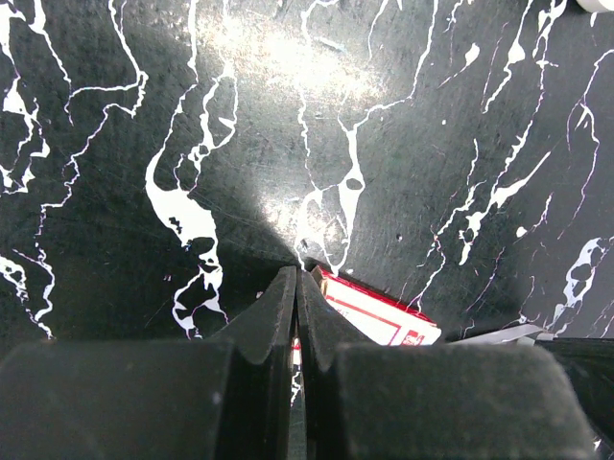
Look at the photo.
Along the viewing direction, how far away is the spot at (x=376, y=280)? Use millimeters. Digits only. 166
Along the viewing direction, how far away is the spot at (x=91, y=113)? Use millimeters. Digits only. 110
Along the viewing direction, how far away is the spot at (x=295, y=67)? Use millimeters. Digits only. 123
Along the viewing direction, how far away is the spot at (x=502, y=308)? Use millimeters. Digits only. 200
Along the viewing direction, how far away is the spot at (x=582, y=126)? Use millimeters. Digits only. 171
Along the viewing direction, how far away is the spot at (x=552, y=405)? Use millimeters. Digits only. 35
